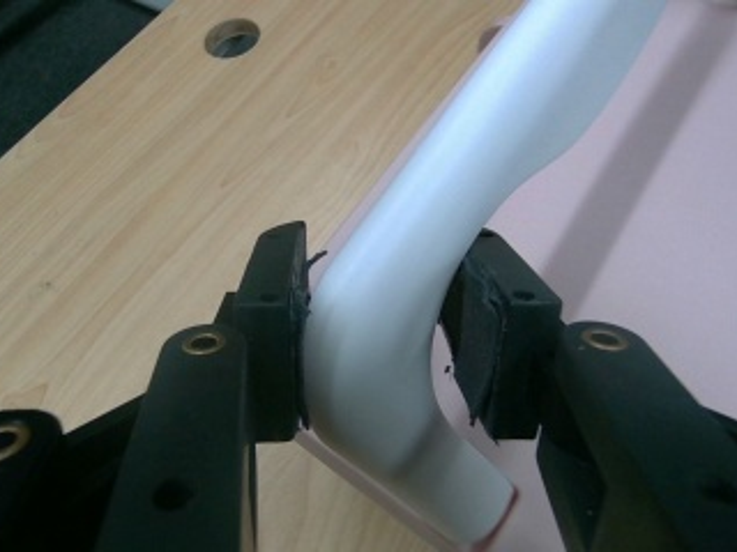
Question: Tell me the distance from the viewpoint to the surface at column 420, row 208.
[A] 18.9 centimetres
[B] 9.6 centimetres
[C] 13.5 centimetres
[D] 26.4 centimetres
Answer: [B] 9.6 centimetres

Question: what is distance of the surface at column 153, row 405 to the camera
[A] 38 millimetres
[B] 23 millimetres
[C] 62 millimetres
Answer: [C] 62 millimetres

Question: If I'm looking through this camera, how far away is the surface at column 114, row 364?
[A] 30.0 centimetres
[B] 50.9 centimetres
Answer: [A] 30.0 centimetres

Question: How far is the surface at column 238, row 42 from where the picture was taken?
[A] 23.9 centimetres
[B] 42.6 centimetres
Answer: [B] 42.6 centimetres

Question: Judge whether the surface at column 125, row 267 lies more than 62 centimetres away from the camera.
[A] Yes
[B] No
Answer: [B] No

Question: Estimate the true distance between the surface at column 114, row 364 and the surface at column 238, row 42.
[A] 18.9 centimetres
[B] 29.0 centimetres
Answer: [B] 29.0 centimetres

